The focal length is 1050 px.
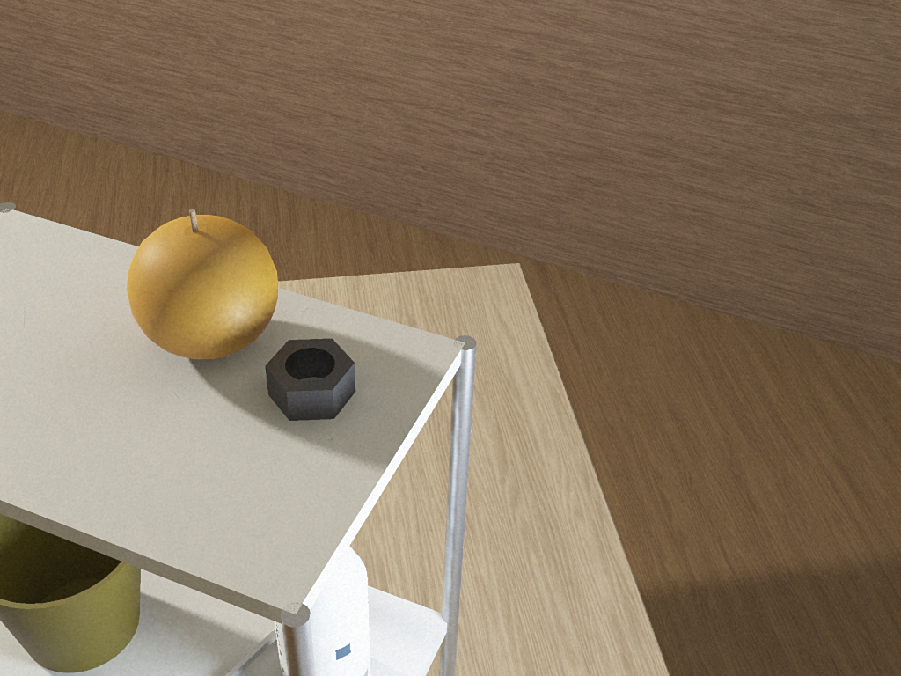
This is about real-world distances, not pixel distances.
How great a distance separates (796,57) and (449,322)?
4.230 feet

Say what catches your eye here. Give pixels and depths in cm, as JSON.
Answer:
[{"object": "nut", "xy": [311, 365], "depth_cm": 45.1}]

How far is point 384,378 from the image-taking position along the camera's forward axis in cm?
45.6

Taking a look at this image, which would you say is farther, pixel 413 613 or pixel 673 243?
pixel 673 243

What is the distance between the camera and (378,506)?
1233 millimetres

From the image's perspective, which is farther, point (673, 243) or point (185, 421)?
point (673, 243)

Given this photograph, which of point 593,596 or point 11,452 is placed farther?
point 593,596

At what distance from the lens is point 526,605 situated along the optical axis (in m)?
1.136

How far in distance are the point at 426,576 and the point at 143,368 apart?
2.475 feet

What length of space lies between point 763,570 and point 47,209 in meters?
2.223

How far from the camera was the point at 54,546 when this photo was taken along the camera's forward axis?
1.977 ft

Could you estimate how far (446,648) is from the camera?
0.627m

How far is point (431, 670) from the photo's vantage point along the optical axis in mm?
1072

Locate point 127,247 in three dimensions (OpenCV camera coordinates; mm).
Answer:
(-161, -45, 523)

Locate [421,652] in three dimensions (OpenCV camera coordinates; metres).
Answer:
(-0.016, 0.178, 0.595)

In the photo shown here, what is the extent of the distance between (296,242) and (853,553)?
1.676 m

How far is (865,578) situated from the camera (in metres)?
2.168

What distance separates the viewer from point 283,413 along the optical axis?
437mm
